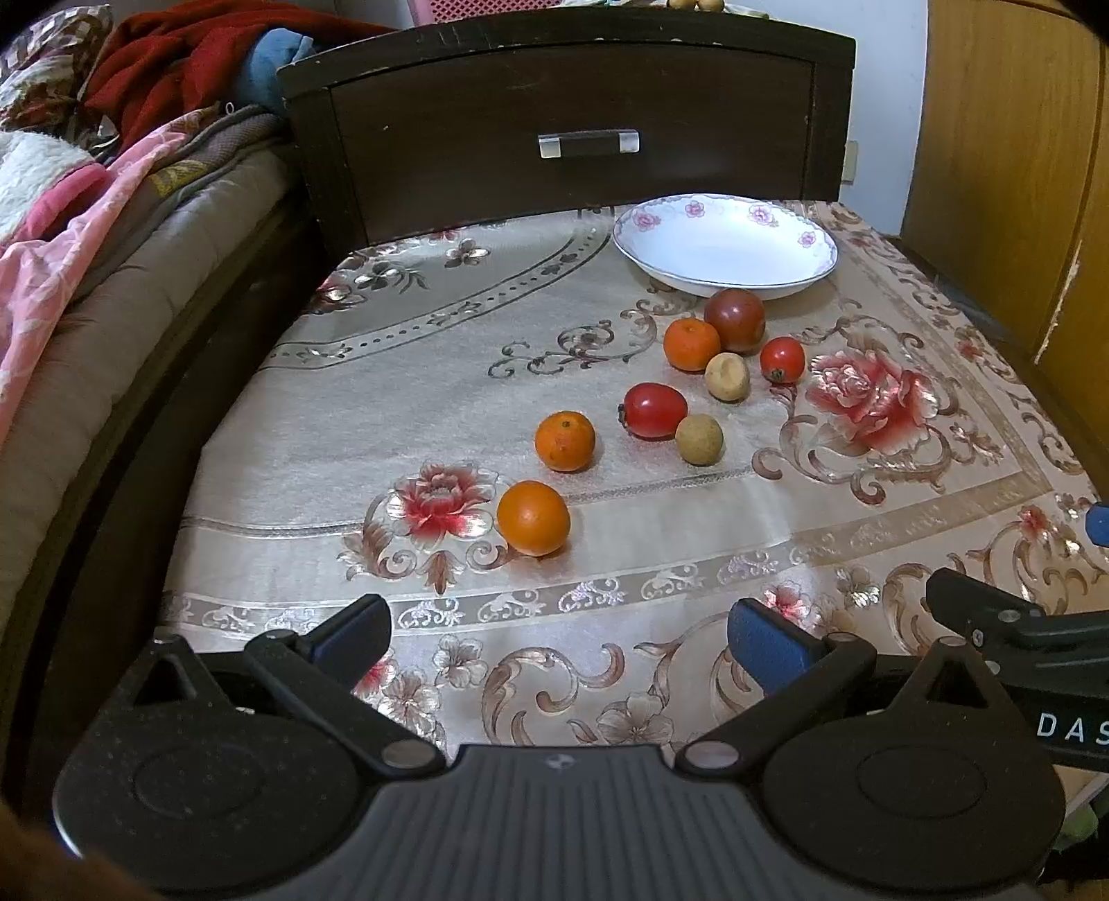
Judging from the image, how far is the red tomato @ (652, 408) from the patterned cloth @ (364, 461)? 164mm
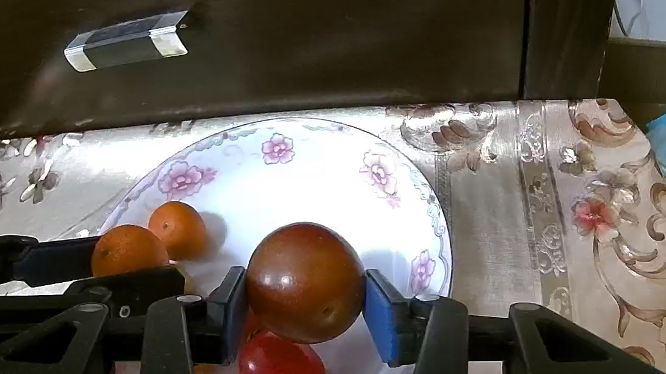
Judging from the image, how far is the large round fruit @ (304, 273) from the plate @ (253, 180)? 135mm
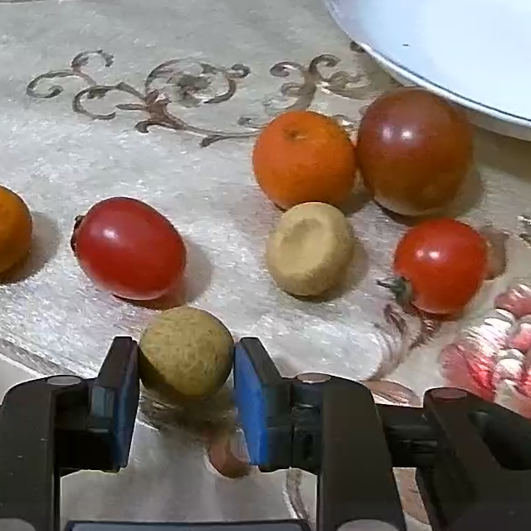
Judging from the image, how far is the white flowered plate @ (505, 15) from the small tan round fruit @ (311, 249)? 185mm
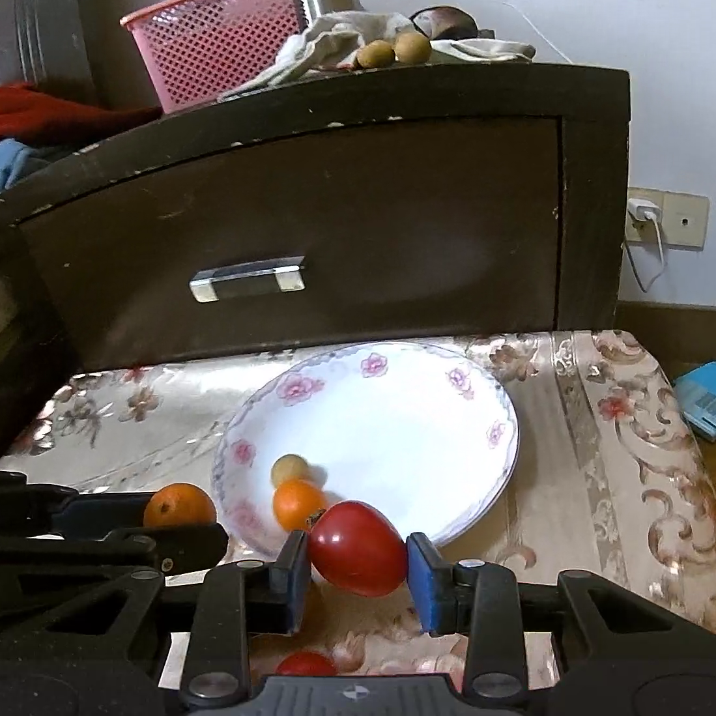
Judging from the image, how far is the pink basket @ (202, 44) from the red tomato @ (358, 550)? 549mm
